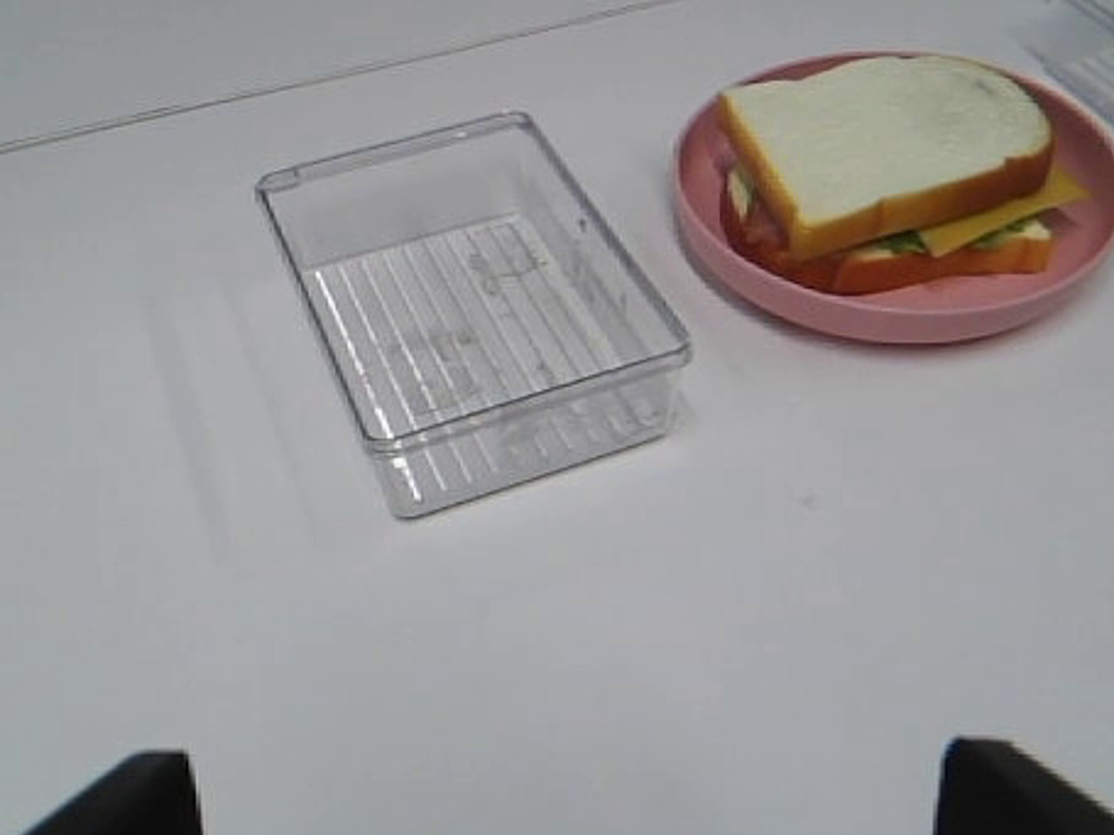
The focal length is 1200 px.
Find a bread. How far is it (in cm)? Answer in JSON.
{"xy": [858, 150], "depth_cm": 53.9}
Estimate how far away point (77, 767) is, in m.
0.407
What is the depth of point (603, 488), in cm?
48.4
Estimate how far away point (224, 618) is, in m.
0.446
